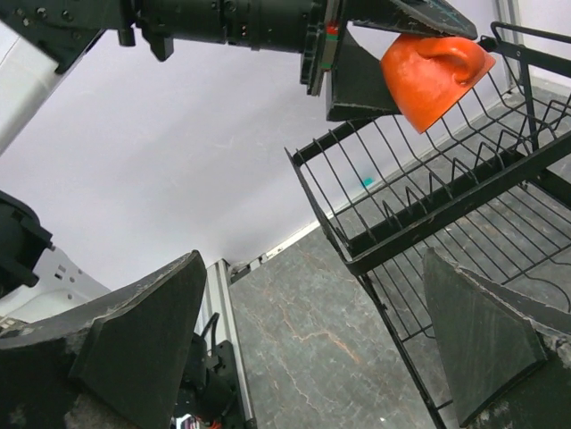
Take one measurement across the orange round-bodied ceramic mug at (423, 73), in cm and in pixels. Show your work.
Physical size ≈ 5.4 cm
Edges: (395, 102), (460, 37)
Size in pixels = √((460 − 395)² + (102 − 37)²) = 92 px
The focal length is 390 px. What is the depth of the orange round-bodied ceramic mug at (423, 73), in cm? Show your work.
Distance from the camera = focal length × physical size ÷ size in pixels = 390 × 5.4 ÷ 92 = 22.9 cm
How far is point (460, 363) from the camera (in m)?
0.110
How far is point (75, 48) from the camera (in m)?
0.232
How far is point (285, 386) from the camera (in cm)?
54.5
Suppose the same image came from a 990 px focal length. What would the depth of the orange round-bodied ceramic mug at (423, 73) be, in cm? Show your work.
Distance from the camera = focal length × physical size ÷ size in pixels = 990 × 5.4 ÷ 92 = 58.1 cm
